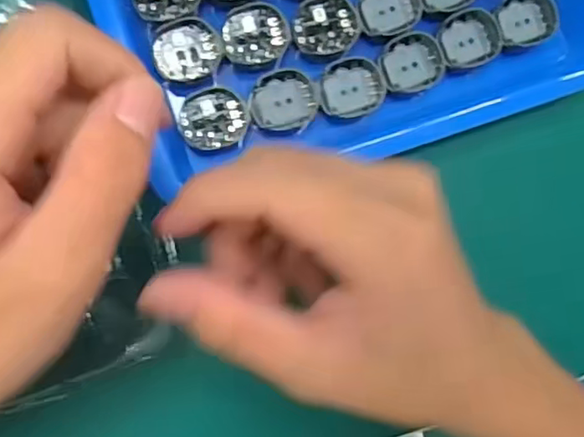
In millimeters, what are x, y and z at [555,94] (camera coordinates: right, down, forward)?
(117, -55, 269)

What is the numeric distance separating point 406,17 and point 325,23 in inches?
1.49

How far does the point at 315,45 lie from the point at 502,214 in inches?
24.28

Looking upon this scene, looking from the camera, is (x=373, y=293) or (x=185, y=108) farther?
(x=185, y=108)

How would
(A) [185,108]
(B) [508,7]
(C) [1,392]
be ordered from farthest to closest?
1. (B) [508,7]
2. (A) [185,108]
3. (C) [1,392]

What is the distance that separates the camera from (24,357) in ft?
0.472

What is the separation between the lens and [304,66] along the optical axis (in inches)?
10.21

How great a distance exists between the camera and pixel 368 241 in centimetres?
15.5

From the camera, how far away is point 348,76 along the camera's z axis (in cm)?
26.3

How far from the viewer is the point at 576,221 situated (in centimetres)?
74.1

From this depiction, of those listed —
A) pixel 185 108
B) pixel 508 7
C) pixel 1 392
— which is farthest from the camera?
pixel 508 7

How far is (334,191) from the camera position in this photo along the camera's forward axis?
6.10 inches

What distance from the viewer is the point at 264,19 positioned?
0.841 ft

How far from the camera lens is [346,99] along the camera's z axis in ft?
0.860

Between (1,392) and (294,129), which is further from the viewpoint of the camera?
(294,129)

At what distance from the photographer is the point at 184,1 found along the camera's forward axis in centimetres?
25.3

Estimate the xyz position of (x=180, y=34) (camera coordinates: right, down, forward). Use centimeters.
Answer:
(-4.6, -7.6, 25.1)

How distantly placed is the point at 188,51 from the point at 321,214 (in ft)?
0.425

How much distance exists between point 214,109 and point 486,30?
129mm

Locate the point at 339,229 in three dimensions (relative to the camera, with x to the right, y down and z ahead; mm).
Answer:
(12, 3, 155)

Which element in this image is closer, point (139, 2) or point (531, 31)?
point (139, 2)

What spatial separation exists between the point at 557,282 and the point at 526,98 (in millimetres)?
555
